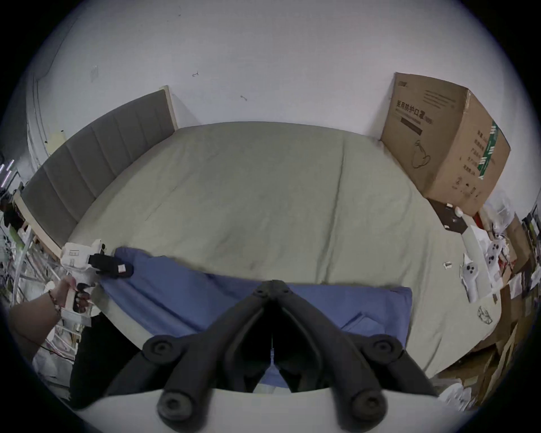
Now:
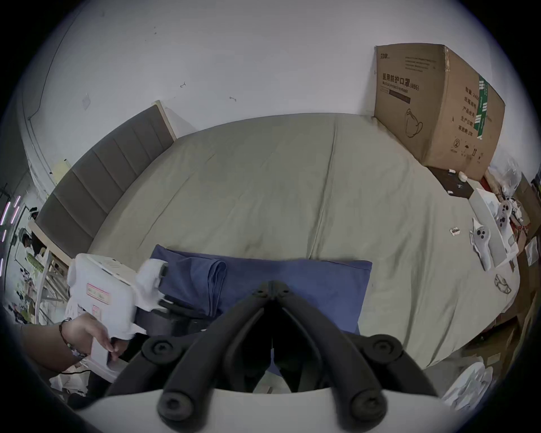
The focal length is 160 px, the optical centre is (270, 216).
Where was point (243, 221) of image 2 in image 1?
[248, 235]
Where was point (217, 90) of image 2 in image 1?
[230, 87]
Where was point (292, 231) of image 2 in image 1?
[301, 252]
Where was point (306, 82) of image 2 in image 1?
[321, 95]
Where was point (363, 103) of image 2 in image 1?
[372, 125]
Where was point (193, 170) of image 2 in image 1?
[194, 167]
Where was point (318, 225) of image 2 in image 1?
[327, 249]
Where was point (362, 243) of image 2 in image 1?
[367, 272]
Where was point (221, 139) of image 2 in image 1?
[226, 138]
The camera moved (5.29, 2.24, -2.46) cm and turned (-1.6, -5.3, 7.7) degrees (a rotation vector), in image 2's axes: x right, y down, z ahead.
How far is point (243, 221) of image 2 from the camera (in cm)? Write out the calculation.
Match in image 1: (248, 235)
Lens distortion: small
With the camera's turn undone = (248, 235) rotated by (1.6, 5.3, -7.7) degrees = (265, 232)
Parallax in x = 265 - 243 = 22 px
Pixels from centre = 265 - 270 = -5 px
Depth = (focal length * move right - pixels from centre * move ahead) / parallax = (160 * 5.29 - (-5) * (-2.46)) / 22 = (846.4 - 12.3) / 22 = 834.1 / 22 = 37.9 cm
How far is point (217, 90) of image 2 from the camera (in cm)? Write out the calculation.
Match in image 1: (230, 87)
Lens distortion: too large to triangulate
Estimated depth ~ 81.5 cm
